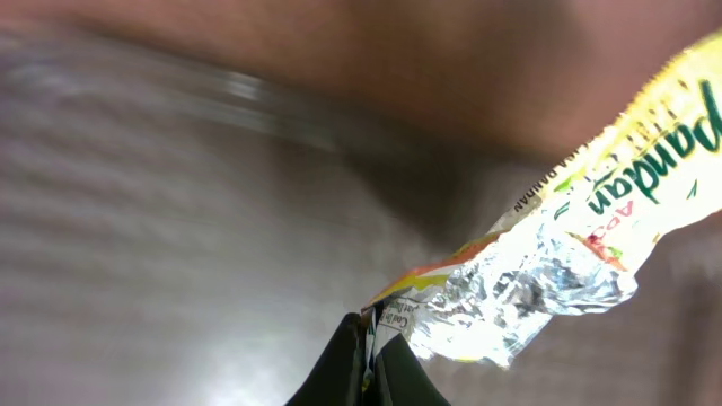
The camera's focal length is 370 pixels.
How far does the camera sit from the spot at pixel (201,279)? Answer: 7 inches
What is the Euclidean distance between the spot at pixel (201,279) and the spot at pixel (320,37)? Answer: 5 inches
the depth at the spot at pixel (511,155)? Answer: 9 inches
